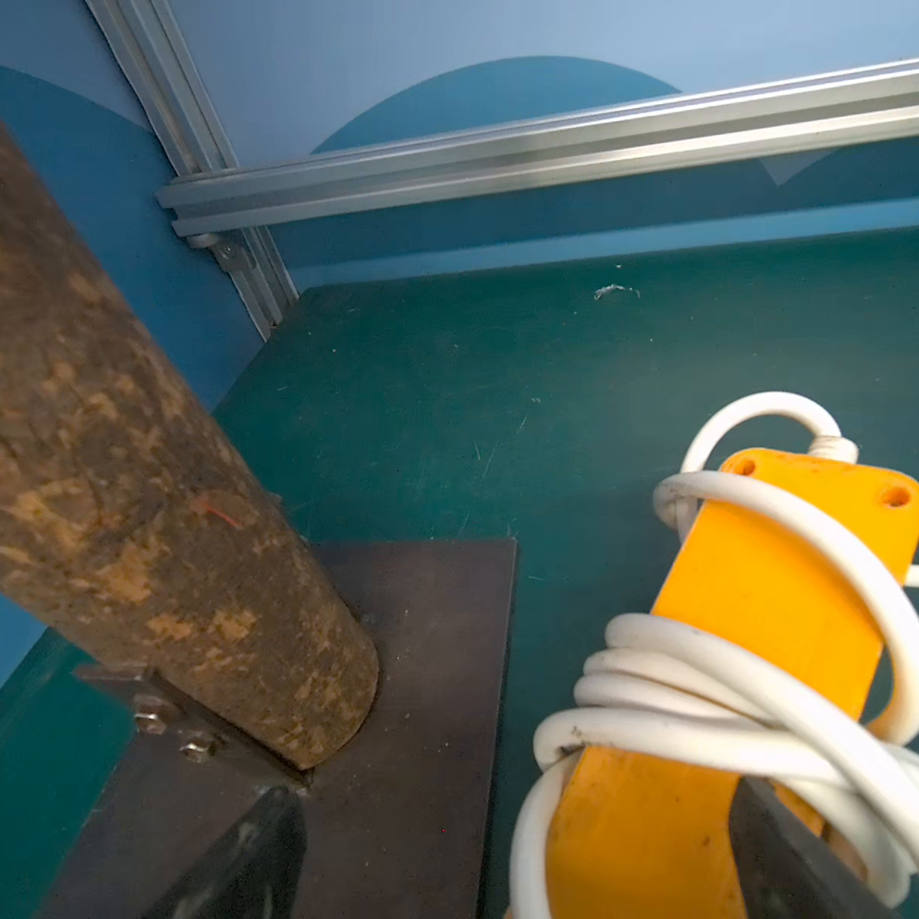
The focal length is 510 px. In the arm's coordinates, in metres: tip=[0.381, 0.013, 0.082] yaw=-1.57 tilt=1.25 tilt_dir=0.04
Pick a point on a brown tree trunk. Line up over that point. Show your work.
Brown tree trunk: at (47, 413)
Going straight down, the gripper lands at: (517, 805)
Error right in the image ≈ -0.069 m
Error up in the image ≈ 0.040 m
Image right, in the arm's axes = (cos(yaw), sin(yaw)) = (cos(-1.57), sin(-1.57)) = (0.001, -1.000)
Image up, in the arm's axes = (-sin(yaw), cos(yaw)) = (1.000, 0.001)
Move = error right · image right + error up · image up = -0.069 · (0.001, -1.000) + 0.040 · (1.000, 0.001) = (0.040, 0.069) m
Target = tip + move = (0.381, 0.013) + (0.040, 0.069) = (0.421, 0.082) m
Distance to move = √(0.040² + 0.069²) = 0.080 m
Already lined up (within 0.02 m)? 0.080 ≥ 0.02, so no
